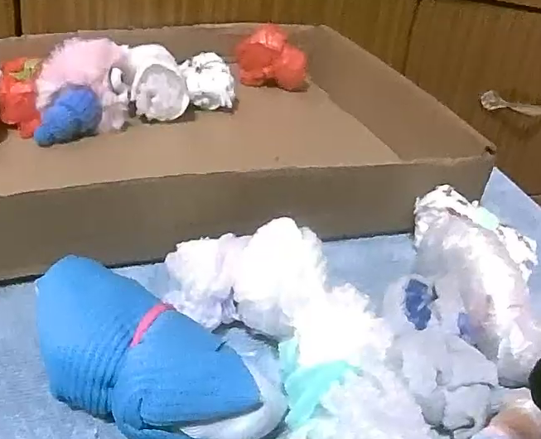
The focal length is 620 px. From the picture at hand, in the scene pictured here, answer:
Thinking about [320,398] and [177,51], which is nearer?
[320,398]

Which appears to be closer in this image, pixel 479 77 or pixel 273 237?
pixel 273 237

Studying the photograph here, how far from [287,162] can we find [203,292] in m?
0.15

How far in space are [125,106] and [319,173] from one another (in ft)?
0.51

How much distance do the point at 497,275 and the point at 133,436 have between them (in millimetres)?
171

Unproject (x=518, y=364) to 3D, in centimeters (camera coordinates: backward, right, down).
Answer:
(-24.2, 10.4, 5.7)

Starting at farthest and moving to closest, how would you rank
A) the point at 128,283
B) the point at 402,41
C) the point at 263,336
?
1. the point at 402,41
2. the point at 263,336
3. the point at 128,283

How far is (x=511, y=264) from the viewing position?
276 millimetres

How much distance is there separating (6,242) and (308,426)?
0.15 m

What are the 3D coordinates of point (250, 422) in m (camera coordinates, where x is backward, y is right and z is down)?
(-0.200, -0.006, 0.067)

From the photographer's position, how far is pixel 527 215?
0.38 meters

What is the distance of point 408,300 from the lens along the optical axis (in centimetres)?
24.8

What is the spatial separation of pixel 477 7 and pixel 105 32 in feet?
1.10

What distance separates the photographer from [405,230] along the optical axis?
337 millimetres

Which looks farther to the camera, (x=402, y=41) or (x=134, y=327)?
(x=402, y=41)

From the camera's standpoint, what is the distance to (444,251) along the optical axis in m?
0.28

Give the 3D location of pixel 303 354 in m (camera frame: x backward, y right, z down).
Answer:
(-0.214, 0.012, 0.046)

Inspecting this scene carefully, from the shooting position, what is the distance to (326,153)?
39.6 centimetres

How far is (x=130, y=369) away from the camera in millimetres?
194

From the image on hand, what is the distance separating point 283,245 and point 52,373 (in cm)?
10.2

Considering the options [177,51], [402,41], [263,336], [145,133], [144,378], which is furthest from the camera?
[402,41]

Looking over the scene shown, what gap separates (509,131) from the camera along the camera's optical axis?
654mm

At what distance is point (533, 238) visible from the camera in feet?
1.18
